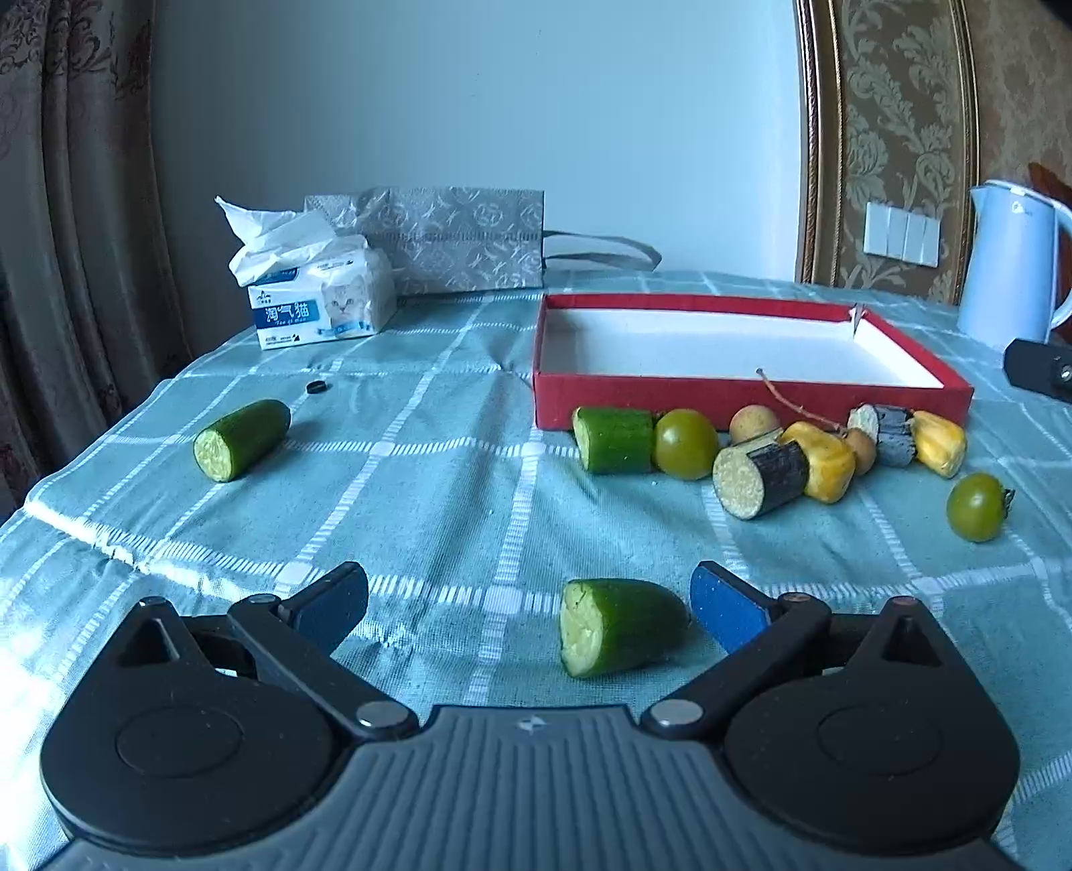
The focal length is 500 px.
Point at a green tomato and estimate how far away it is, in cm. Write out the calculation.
Pixel: (687, 439)
Edges: (684, 479), (688, 408)
Span in pixels = sqrt((688 - 684)^2 + (479 - 408)^2) = 71 px
True span: about 3.4 cm
Distance from the camera = focal length * true span / span in pixels = 500 * 3.4 / 71 = 23.9 cm
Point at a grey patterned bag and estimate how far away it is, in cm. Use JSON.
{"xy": [448, 240], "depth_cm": 53.9}
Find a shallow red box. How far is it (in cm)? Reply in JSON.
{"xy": [656, 352], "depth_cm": 38.4}
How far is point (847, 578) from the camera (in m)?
0.172
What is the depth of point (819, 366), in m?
0.359
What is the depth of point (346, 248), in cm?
44.1
